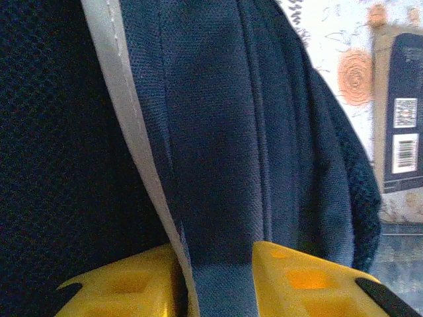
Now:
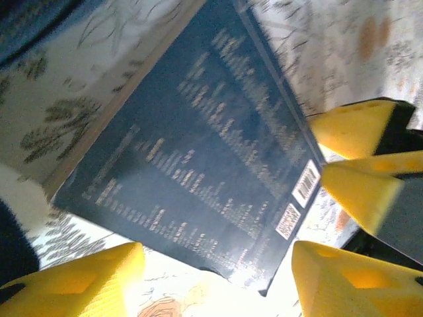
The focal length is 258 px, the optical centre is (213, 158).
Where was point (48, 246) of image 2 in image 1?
out of view
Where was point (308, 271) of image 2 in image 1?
on the gripper
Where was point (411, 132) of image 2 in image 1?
out of view
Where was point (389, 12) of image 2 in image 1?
out of view
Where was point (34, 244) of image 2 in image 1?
out of view
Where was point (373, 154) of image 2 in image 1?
out of view
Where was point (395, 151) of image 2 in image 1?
out of view
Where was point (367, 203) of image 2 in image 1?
out of view
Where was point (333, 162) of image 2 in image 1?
out of view
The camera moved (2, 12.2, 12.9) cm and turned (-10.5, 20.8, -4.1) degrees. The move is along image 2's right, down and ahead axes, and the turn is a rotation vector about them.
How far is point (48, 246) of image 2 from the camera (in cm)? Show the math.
Same point in image 1: out of view, so can't triangulate
Depth by eye ≈ 10.5 cm
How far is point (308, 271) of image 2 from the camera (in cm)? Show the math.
Same point in image 1: it moves with the camera, so can't triangulate
Depth by eye ≈ 7.9 cm
